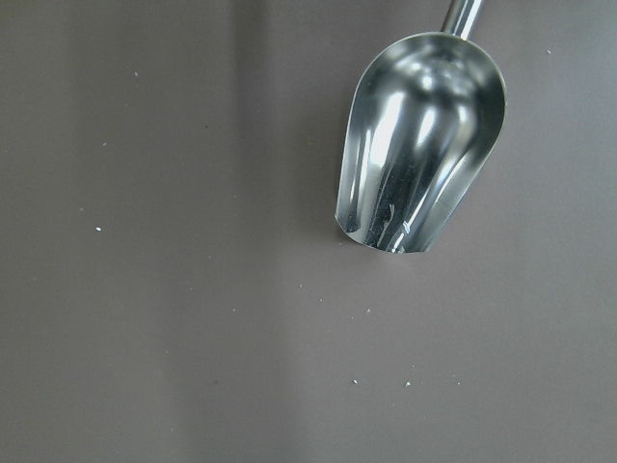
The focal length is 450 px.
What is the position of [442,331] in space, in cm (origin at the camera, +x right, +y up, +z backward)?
(10.0, -7.6, -33.6)

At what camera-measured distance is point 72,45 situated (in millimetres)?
332

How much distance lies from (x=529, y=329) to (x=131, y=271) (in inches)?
11.96

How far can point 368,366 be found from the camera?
13.35 inches

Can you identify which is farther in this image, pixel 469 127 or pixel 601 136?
pixel 601 136

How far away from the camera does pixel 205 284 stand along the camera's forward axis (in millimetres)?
339

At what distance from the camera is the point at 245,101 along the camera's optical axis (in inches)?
13.00

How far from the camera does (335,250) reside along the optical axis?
13.18 inches

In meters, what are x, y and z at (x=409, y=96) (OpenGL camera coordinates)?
(0.067, 0.090, -0.302)

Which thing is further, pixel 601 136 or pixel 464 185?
pixel 601 136

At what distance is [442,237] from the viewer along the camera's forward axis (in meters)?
0.332

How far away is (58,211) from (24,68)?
110mm

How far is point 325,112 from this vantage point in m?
0.329

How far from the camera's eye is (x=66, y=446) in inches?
13.77

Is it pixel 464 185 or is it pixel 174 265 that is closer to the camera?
pixel 464 185

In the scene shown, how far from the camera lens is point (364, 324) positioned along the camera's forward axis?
337 millimetres

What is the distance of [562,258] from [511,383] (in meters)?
0.101

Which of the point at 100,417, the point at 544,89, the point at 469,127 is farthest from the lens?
the point at 100,417

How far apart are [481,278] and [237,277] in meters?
0.183

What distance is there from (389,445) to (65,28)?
39.9 centimetres

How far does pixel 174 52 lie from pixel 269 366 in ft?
0.806

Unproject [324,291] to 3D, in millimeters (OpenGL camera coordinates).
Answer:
(11, -47, -337)

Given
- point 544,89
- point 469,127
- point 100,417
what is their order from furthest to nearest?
point 100,417 > point 544,89 > point 469,127
